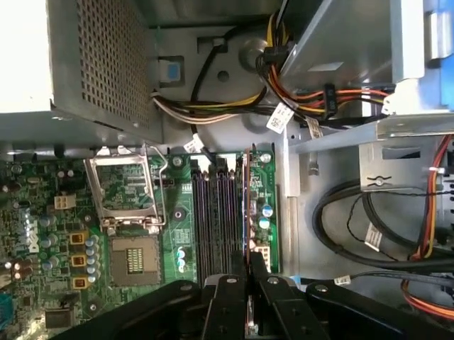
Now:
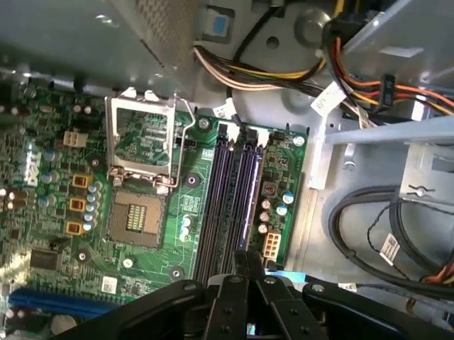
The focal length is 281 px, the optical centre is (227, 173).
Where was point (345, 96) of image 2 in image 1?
[293, 112]
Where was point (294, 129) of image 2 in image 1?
[260, 147]
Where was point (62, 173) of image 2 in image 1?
[60, 235]
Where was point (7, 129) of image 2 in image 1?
[2, 206]
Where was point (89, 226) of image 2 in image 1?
[93, 278]
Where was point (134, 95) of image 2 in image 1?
[108, 153]
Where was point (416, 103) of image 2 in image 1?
[361, 101]
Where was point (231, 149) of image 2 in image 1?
[206, 179]
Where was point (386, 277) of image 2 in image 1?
[376, 263]
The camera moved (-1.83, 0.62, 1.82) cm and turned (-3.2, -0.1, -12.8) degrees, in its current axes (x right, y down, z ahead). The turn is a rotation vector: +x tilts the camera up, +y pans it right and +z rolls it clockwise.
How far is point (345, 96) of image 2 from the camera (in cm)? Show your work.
In image 1: (293, 112)
Lens distortion: small
Corrected for the turn = (293, 112) rotated by (3.2, 0.1, 12.8) degrees = (308, 112)
Shift in x = 308 - 345 = -37 px
Pixels from centre = 308 - 227 = 81 px
Depth = (focal length * move right - pixels from centre * move ahead) / shift = (281 * (-1.83) - 81 * 1.82) / (-37) = (-514.23 - 147.42) / (-37) = -661.65 / (-37) = 17.9 cm
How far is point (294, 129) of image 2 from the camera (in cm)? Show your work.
In image 1: (260, 147)
Lens distortion: small
Corrected for the turn = (260, 147) rotated by (3.2, 0.1, 12.8) degrees = (267, 139)
Shift in x = 267 - 294 = -27 px
Pixels from centre = 267 - 227 = 40 px
Depth = (focal length * move right - pixels from centre * move ahead) / shift = (281 * (-1.83) - 40 * 1.82) / (-27) = (-514.23 - 72.8) / (-27) = -587.03 / (-27) = 21.7 cm
